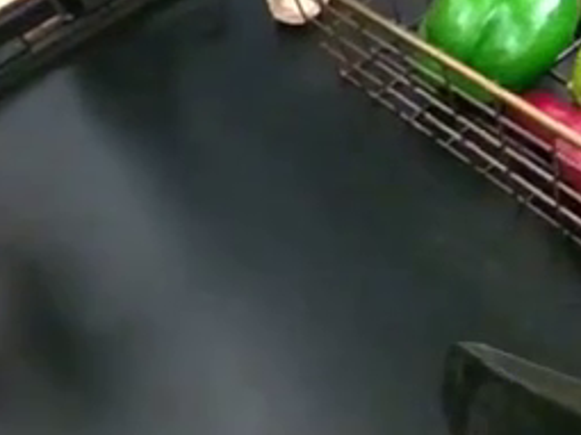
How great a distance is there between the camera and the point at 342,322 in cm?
41.0

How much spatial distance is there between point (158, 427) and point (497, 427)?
1.050 ft

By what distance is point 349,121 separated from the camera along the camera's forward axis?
0.48 meters

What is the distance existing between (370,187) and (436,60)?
9.8 centimetres

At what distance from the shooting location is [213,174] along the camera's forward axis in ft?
1.58

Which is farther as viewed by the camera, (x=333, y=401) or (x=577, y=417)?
(x=333, y=401)

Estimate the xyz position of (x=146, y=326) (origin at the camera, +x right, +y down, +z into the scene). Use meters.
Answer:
(-0.084, 0.064, 0.426)

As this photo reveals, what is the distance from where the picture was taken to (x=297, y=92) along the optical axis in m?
0.51

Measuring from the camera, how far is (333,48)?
0.52 metres

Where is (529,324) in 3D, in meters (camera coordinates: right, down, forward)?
(0.115, 0.054, 0.395)

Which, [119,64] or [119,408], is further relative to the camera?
[119,64]

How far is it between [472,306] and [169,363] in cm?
16.3

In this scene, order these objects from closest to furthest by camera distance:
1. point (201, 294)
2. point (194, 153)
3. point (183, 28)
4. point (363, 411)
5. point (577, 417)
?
point (577, 417) → point (363, 411) → point (201, 294) → point (194, 153) → point (183, 28)

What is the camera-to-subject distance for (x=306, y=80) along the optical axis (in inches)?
20.10

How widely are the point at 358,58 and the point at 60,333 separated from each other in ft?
0.87

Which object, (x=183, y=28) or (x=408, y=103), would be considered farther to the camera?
(x=183, y=28)

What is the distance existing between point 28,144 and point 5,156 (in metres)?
0.02

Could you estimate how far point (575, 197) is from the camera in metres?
0.40

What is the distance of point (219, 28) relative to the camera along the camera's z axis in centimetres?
55.5

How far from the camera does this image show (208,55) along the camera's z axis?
21.28 inches

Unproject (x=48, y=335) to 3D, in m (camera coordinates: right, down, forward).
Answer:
(-0.147, 0.073, 0.434)

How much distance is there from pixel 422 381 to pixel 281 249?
0.11m

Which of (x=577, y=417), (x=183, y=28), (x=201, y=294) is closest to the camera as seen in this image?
(x=577, y=417)
